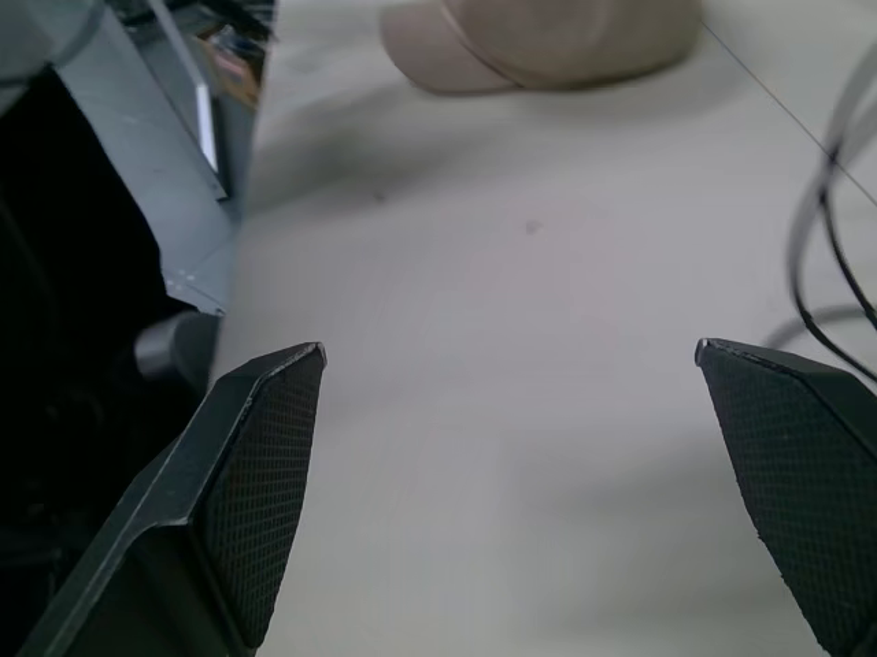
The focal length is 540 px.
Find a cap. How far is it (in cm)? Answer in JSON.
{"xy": [547, 40], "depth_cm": 38.6}
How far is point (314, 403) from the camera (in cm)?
9.6
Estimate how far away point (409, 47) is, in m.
0.427
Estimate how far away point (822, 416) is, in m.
0.069
